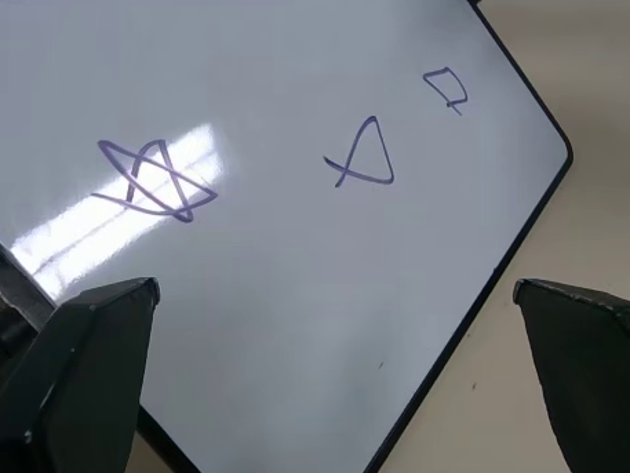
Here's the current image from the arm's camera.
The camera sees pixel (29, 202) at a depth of 150 mm.
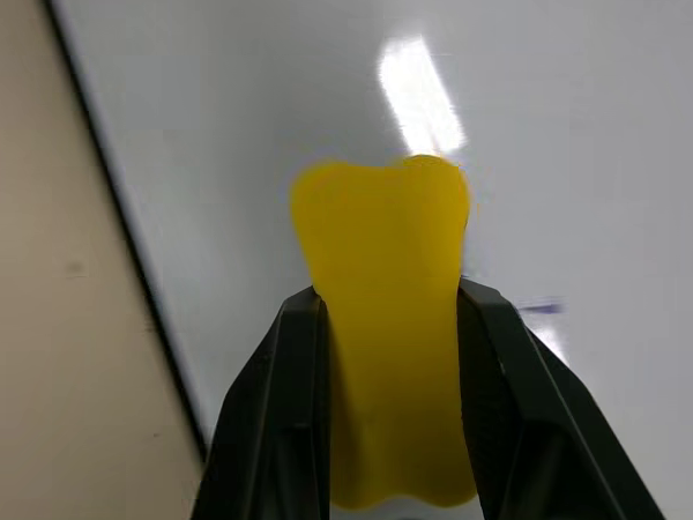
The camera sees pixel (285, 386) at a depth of 65 mm.
